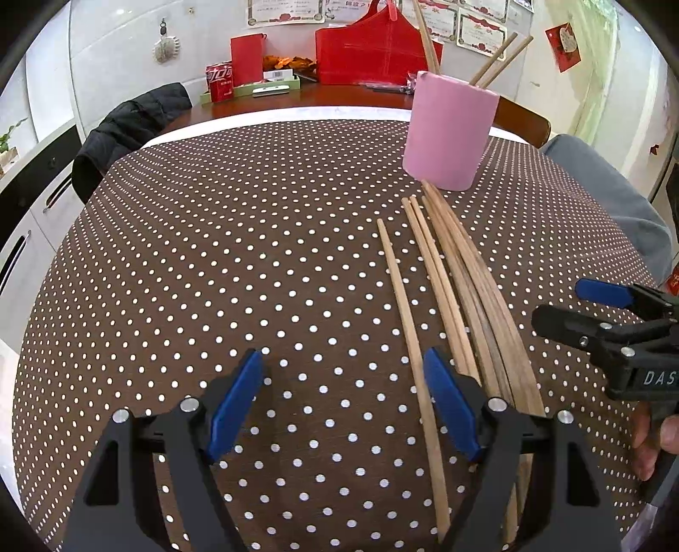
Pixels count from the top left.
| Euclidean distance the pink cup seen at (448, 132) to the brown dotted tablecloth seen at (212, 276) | 8.7 in. |
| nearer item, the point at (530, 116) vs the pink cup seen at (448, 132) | The pink cup seen at (448, 132). |
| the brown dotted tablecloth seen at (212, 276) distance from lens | 6.0 in. |
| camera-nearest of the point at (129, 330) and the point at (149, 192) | The point at (129, 330). |
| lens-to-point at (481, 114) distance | 6.6 in. |
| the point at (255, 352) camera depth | 4.3 in. |
